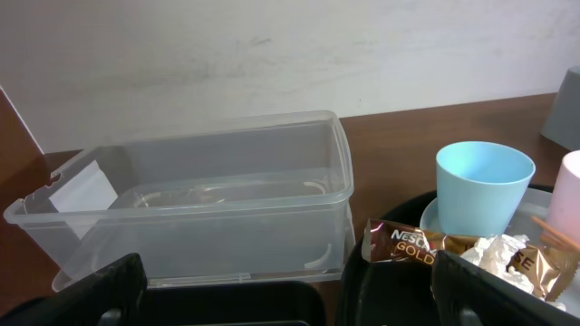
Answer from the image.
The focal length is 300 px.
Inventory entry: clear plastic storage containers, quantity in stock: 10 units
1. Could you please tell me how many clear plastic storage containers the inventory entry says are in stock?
The inventory entry says there are 10 units in stock.
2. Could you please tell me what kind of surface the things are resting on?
They are on a dark brown surface that looks like a wooden table, in front of a pale wall.
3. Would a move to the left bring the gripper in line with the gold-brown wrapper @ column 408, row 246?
no
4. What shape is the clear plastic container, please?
Rectangular, with rounded corners
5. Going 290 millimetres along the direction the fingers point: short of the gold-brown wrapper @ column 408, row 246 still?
no
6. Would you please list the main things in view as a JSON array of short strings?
["clear plastic container", "light blue cup", "pink cup", "gold-brown wrapper", "crumpled white paper or tissue", "grey plate", "black tray", "grey object"]
